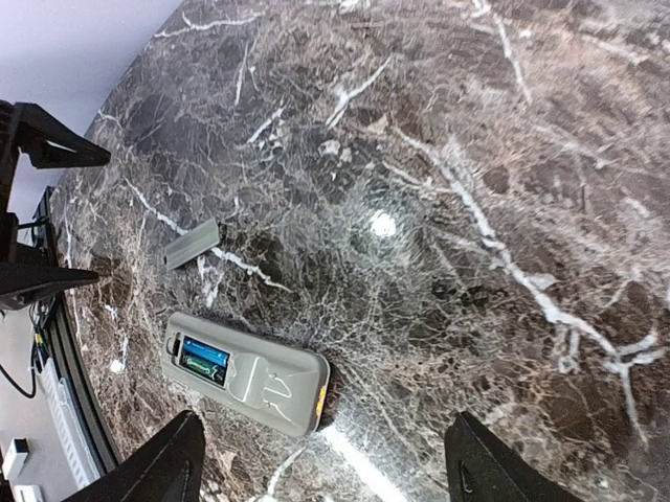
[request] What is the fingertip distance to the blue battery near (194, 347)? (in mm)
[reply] 154 mm
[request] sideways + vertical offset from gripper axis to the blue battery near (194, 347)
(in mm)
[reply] 87 mm to the left, 65 mm down
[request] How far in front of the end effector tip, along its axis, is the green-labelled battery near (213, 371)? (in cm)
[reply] 9.2 cm
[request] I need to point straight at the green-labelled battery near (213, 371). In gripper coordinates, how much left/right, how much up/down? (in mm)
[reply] 70 mm to the left, 69 mm down
